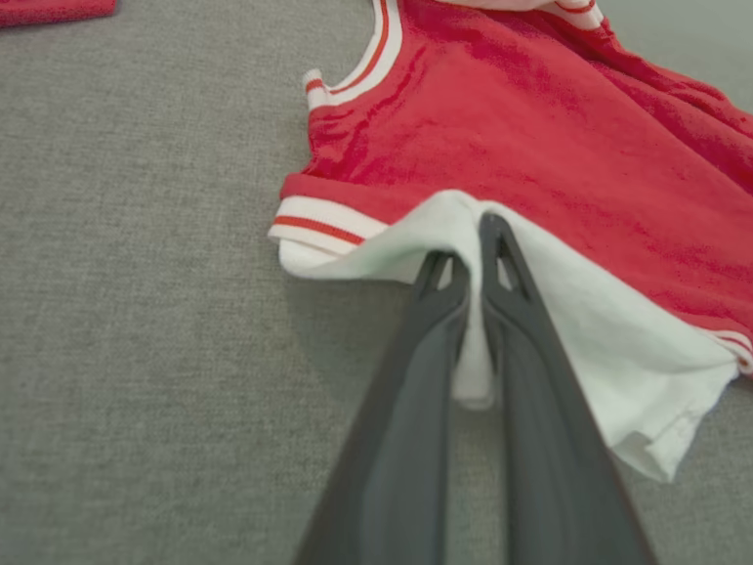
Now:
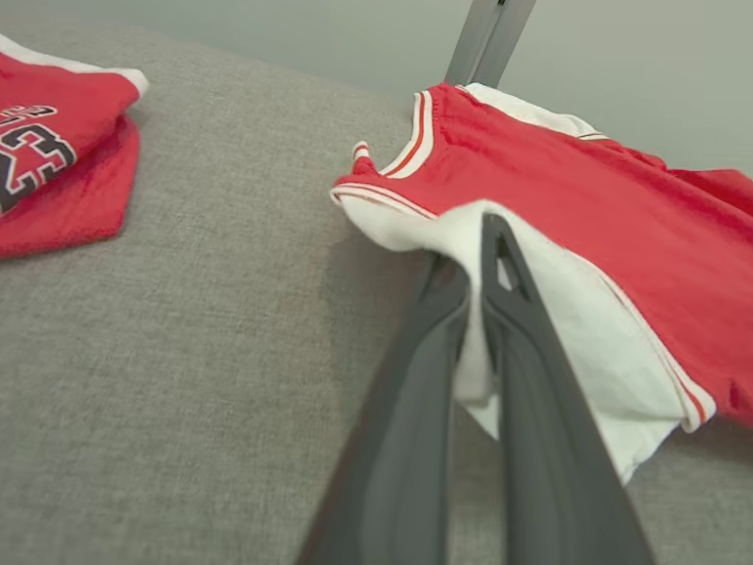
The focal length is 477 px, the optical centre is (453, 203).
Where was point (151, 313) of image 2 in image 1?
[151, 62]
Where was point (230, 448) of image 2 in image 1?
[226, 141]
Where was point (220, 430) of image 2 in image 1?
[217, 131]
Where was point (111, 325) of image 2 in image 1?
[119, 67]
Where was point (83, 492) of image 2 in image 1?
[114, 159]
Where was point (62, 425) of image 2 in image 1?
[91, 122]
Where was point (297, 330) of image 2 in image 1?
[274, 78]
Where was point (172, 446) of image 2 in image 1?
[180, 138]
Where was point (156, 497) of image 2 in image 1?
[172, 164]
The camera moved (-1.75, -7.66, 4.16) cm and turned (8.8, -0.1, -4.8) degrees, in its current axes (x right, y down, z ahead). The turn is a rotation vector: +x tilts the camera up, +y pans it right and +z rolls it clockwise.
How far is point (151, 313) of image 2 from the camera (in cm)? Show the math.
Same point in image 1: (151, 62)
Lens distortion: small
Without the rotation = (151, 62) rotated by (-8.8, 0.1, 4.8) degrees = (172, 115)
Shift in y = 115 - 313 = -198 px
Pixels from centre = 115 - 203 = -88 px
Depth = (focal length · move down - pixels from centre · move ahead) / shift = (477 · (-7.66) - (-88) · 4.16) / (-198) = (-3653.82 - (-366.08)) / (-198) = -3287.74 / (-198) = 16.6 cm
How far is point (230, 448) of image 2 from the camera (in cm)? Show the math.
Same point in image 1: (226, 141)
Lens distortion: small
Without the rotation = (226, 141) rotated by (-8.8, 0.1, 4.8) degrees = (232, 196)
Shift in y = 196 - 448 = -252 px
Pixels from centre = 196 - 203 = -7 px
Depth = (focal length · move down - pixels from centre · move ahead) / shift = (477 · (-7.66) - (-7) · 4.16) / (-252) = (-3653.82 - (-29.12)) / (-252) = -3624.7 / (-252) = 14.4 cm
